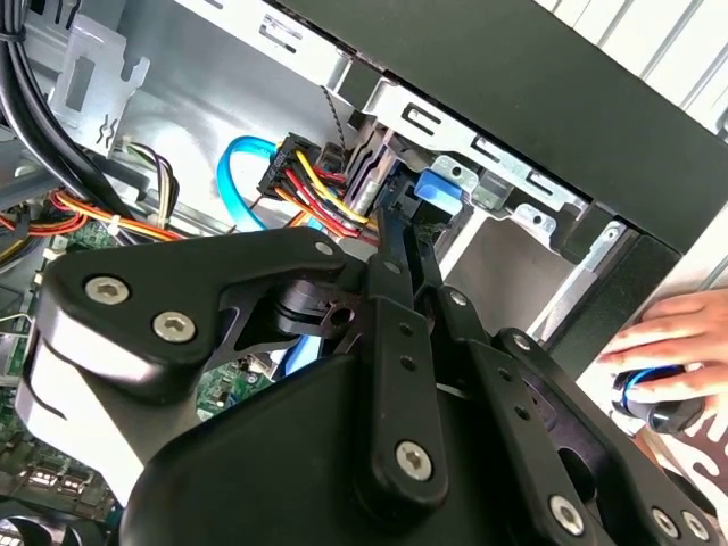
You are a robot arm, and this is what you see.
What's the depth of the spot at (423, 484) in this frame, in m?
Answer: 0.061 m
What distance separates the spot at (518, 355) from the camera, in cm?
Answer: 11.1 cm
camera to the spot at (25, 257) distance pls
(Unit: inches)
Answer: 12.1 in
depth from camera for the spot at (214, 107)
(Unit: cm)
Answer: 28.8 cm
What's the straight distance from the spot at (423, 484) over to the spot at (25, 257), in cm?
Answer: 34.8 cm
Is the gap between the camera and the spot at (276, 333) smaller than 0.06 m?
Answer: no
